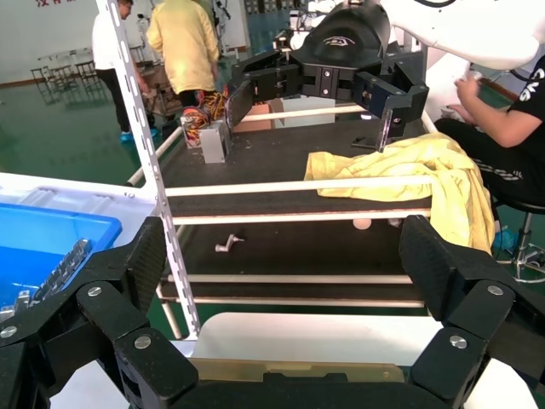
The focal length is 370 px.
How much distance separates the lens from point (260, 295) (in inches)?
55.16

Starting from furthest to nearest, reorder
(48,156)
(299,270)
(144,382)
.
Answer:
1. (48,156)
2. (299,270)
3. (144,382)

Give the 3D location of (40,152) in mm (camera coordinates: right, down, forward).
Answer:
(-2564, -568, 3988)

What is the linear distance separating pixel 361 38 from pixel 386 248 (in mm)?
1375

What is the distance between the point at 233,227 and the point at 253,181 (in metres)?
0.443

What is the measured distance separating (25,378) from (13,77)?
272.48 inches

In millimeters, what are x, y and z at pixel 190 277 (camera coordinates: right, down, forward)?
(-318, 282, 1418)

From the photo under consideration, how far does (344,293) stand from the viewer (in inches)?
54.20

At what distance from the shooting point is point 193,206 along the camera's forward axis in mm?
1218

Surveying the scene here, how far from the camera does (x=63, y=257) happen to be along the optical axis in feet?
1.741

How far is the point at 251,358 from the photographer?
71.4 cm

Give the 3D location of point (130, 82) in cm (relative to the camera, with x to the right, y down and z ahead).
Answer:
(-21.9, -18.8, 56.4)

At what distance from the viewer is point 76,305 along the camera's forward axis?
10.4 cm

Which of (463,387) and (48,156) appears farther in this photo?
(48,156)

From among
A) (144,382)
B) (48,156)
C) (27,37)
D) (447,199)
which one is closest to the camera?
(144,382)

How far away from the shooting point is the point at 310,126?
1759 millimetres

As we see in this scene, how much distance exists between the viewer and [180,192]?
1211 mm

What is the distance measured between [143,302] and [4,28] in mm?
6756

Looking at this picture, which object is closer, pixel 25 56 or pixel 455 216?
pixel 455 216

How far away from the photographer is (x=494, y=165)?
1452mm

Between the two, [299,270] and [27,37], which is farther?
[27,37]

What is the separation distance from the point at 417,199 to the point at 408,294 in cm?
41.2

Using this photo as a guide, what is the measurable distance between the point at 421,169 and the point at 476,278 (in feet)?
3.577
